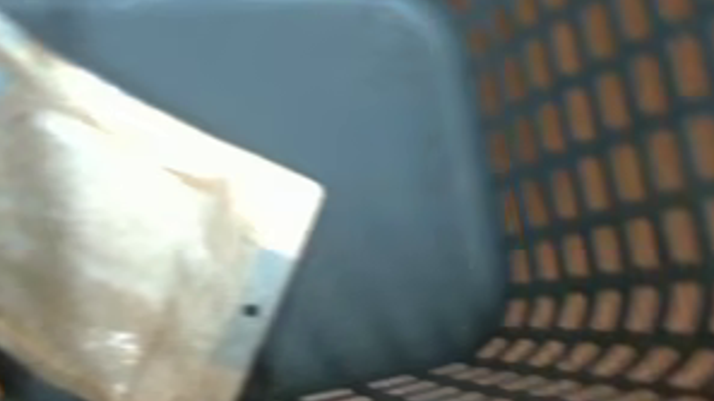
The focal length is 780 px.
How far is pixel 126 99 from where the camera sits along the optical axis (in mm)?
378

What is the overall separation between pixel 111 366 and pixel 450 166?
8.70 inches

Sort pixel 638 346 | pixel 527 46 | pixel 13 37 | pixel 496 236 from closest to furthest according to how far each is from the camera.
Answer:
pixel 638 346
pixel 13 37
pixel 527 46
pixel 496 236

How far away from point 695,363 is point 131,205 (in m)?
0.254

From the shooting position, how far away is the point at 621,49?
359mm

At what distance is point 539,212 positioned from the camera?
1.371ft

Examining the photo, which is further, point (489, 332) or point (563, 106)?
point (489, 332)

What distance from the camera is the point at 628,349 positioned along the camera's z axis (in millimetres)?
343

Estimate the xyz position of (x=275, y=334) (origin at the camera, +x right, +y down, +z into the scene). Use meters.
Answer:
(-0.042, 0.070, 0.402)

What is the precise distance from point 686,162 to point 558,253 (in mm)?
92

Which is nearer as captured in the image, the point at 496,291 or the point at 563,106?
the point at 563,106

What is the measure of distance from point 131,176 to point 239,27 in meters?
0.112

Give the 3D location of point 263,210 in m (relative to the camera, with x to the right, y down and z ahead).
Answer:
(-0.049, 0.005, 0.407)

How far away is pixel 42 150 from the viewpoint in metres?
0.351

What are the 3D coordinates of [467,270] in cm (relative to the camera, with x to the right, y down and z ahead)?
(6.3, 4.0, 44.6)

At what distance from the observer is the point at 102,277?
0.351m

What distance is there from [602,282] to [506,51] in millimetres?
139

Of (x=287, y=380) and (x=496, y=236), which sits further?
(x=496, y=236)

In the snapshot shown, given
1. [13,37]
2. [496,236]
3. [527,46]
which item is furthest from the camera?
[496,236]

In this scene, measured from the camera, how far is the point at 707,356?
0.305 meters

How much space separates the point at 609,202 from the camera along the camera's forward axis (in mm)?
374

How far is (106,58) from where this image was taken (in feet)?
1.320

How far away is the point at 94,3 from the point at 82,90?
0.186 ft
